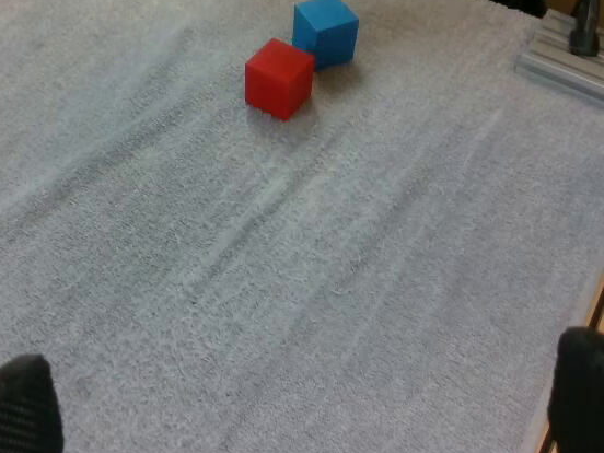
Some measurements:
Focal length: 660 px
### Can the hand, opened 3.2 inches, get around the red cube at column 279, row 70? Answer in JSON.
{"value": true}

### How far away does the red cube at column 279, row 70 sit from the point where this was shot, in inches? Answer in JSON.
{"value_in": 19.7}

